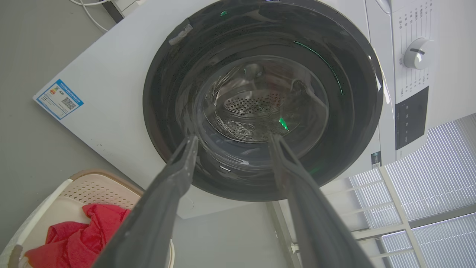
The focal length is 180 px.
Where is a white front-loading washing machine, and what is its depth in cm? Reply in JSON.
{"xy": [228, 71], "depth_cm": 38.5}
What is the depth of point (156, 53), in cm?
33.8
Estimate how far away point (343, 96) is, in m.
0.375
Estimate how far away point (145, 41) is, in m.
0.347
